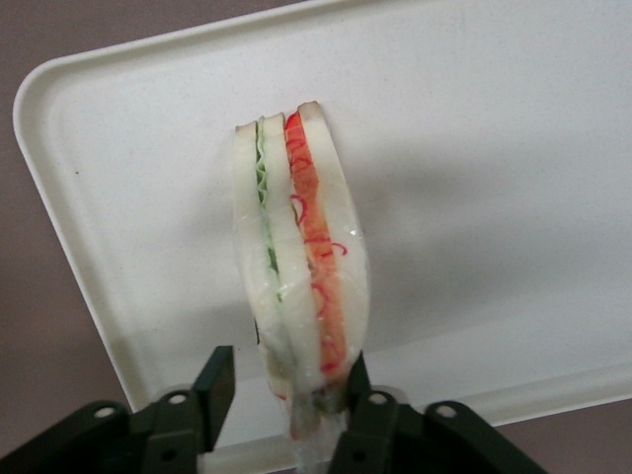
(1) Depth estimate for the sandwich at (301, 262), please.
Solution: 131 mm
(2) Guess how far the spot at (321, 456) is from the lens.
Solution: 143 mm
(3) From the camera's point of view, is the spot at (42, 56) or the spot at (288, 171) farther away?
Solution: the spot at (42, 56)
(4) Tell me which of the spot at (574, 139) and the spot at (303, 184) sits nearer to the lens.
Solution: the spot at (303, 184)
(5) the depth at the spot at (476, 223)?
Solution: 224 mm
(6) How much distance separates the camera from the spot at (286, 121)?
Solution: 191 mm
